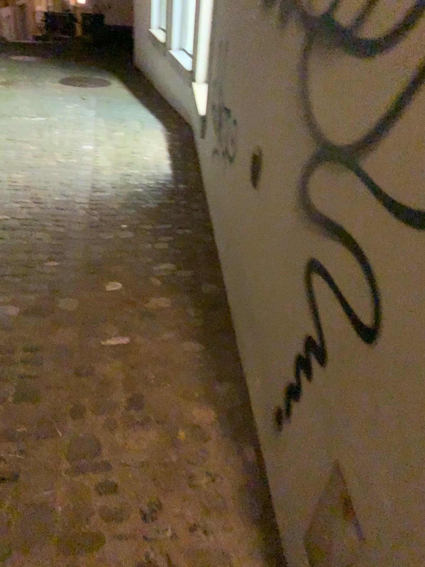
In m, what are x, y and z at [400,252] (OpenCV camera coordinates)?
(0.28, -0.04, 0.69)

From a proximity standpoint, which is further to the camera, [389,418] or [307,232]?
[307,232]

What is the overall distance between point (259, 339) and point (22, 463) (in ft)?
2.68

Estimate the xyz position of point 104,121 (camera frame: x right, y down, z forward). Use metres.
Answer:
(-1.08, -1.56, 4.74)

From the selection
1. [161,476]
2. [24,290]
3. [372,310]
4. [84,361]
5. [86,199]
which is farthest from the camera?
[86,199]

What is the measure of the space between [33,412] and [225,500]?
673mm

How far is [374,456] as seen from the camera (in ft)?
2.36

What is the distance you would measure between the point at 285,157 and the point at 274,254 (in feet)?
0.96

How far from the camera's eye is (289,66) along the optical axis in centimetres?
128

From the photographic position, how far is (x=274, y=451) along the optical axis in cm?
134

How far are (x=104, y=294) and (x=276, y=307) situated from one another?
0.99 m

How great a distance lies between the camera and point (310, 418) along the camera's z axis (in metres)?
1.01

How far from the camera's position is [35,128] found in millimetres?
4352

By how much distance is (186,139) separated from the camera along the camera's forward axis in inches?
171

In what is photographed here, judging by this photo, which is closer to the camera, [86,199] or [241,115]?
[241,115]

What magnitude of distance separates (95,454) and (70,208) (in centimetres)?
187

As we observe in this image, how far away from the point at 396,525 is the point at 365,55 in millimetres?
737

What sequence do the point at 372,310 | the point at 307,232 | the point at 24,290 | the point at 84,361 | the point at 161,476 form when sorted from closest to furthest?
the point at 372,310
the point at 307,232
the point at 161,476
the point at 84,361
the point at 24,290

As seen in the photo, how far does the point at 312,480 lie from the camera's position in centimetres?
97

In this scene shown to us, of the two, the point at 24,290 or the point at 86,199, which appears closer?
the point at 24,290

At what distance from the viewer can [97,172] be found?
3482mm

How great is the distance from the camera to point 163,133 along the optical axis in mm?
4527

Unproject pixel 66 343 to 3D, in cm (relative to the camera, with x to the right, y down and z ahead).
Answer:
(-56, 25, 182)
